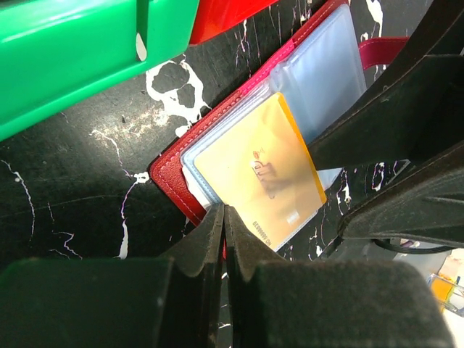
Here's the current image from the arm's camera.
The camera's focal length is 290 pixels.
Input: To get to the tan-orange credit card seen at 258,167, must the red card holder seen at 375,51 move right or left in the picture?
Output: left
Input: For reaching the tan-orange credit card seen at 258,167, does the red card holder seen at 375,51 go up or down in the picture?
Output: down
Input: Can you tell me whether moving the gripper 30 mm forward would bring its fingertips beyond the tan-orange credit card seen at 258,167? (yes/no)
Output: yes
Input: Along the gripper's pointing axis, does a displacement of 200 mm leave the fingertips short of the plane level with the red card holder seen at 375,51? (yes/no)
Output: no
